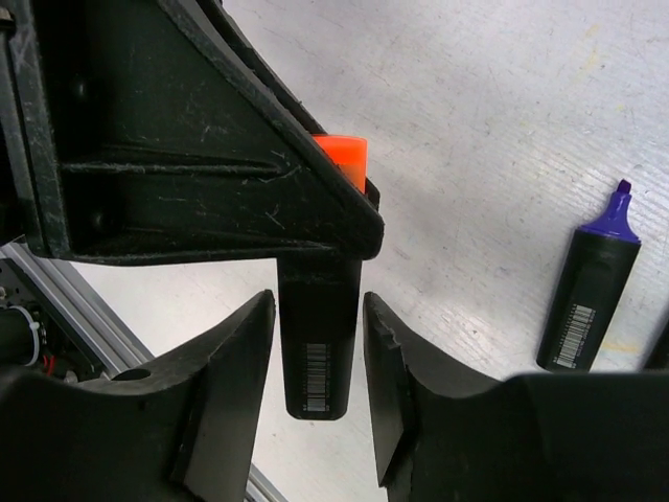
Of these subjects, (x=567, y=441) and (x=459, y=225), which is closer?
(x=567, y=441)

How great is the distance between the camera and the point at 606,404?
0.033 meters

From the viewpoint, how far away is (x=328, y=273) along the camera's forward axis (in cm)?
12.6

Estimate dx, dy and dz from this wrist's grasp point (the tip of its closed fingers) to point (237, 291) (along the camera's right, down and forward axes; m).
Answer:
(-0.068, 0.010, 0.165)

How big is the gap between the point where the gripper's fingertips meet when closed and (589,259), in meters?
0.134

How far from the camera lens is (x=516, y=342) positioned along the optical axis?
0.736 feet

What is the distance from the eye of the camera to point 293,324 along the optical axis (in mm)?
132

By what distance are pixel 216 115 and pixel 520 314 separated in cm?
19.1

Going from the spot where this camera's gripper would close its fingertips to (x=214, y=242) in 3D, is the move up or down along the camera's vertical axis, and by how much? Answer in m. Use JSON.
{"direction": "up", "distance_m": 0.021}

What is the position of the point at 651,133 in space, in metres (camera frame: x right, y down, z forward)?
(0.148, -0.058, 0.189)

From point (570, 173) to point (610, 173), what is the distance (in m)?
0.018

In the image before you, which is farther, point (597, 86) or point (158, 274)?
point (158, 274)

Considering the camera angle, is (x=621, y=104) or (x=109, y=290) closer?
(x=621, y=104)

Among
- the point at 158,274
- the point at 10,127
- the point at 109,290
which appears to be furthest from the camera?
the point at 109,290

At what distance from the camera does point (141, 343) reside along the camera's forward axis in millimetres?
373

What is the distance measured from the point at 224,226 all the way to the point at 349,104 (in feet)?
0.575

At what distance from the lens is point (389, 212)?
252mm

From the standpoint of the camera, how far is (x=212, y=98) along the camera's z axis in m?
0.098

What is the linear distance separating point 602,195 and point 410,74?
123mm

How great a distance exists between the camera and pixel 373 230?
0.117m

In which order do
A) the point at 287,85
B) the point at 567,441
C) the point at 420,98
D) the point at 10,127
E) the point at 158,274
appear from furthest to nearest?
1. the point at 158,274
2. the point at 287,85
3. the point at 420,98
4. the point at 10,127
5. the point at 567,441

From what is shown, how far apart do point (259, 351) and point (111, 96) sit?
80 mm

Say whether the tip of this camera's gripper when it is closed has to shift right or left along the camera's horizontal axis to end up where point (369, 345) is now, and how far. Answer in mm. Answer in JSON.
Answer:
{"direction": "right", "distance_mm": 18}

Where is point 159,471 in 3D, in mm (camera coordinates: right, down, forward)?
(-27, 33, 62)

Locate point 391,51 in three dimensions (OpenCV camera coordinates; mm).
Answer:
(34, -122, 242)

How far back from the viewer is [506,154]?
0.718 feet
